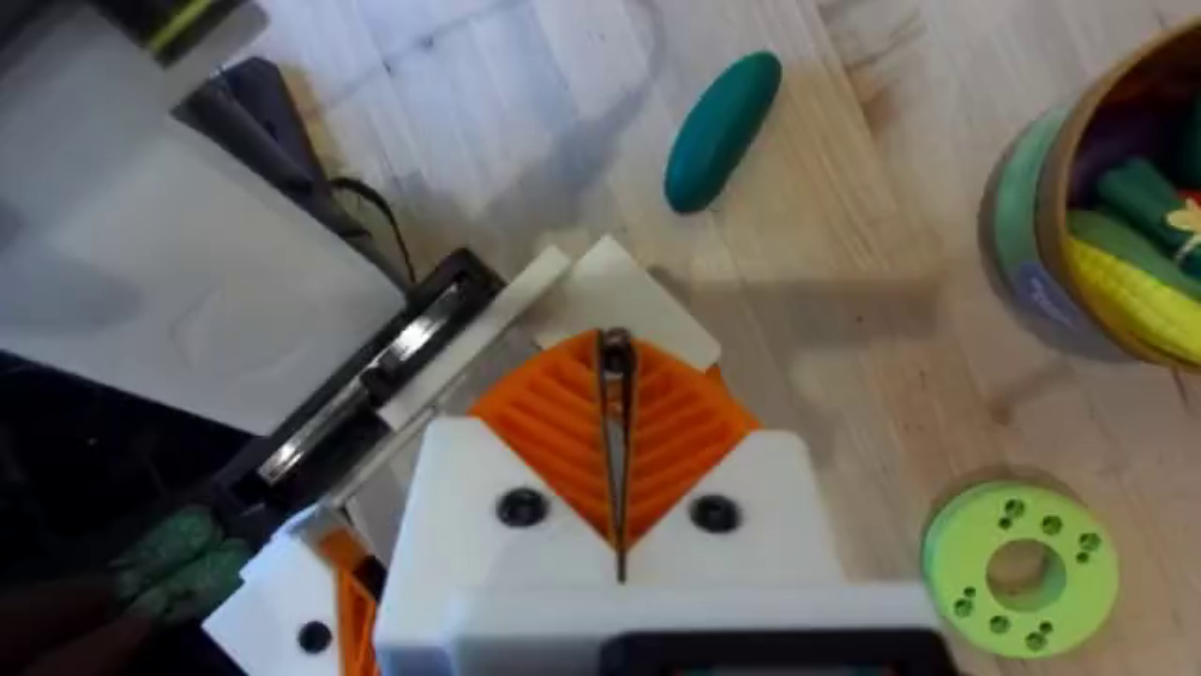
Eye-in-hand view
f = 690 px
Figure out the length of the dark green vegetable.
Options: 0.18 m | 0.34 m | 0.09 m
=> 0.09 m
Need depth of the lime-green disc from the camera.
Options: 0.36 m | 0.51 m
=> 0.36 m
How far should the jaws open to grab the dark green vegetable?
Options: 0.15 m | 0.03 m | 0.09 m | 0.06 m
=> 0.03 m
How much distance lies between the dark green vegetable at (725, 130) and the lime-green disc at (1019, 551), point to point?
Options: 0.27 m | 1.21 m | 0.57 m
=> 0.27 m
